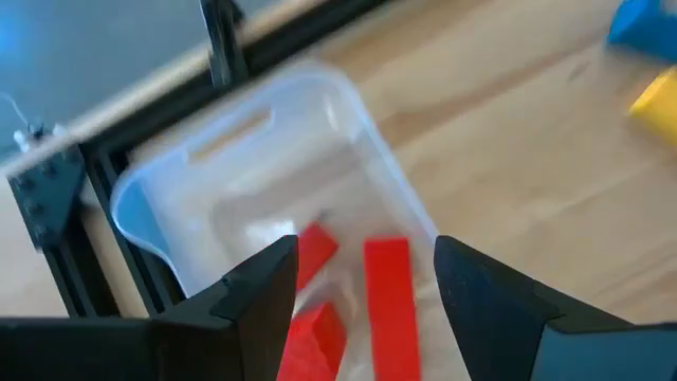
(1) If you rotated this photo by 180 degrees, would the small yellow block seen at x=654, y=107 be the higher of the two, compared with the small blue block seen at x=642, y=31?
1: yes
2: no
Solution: 1
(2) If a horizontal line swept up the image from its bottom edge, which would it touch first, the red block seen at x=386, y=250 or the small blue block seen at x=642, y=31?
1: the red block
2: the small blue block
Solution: 1
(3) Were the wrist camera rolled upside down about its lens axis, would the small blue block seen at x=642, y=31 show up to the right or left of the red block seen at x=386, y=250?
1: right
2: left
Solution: 2
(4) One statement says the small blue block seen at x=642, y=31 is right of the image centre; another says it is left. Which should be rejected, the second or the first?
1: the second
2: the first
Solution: 1
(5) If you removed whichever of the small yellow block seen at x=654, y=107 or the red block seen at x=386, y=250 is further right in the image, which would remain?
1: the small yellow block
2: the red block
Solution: 2
